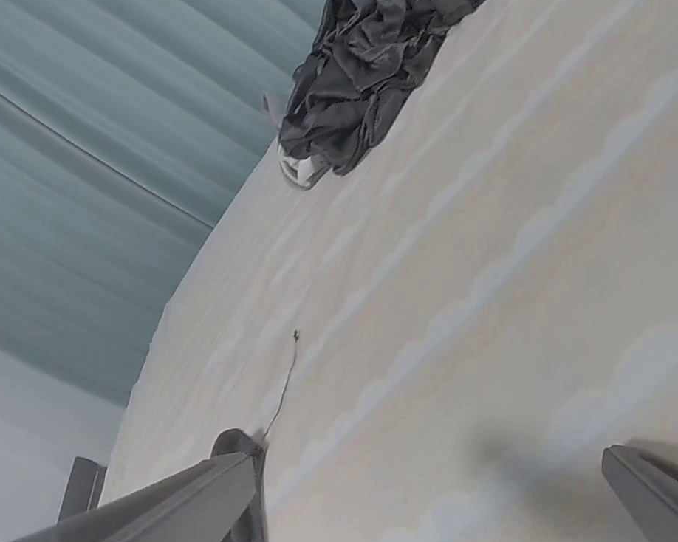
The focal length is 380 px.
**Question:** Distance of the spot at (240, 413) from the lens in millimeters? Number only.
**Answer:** 325

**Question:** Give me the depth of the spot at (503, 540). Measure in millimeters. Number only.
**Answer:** 96

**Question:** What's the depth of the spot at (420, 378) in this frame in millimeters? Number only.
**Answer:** 164

